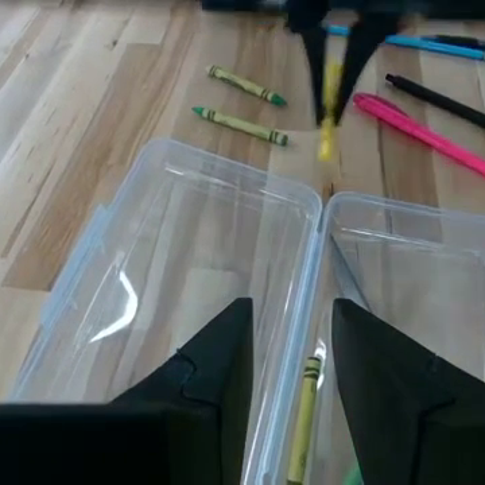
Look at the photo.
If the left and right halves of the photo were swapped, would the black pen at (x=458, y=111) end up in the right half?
no

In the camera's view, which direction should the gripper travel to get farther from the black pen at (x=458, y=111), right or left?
left

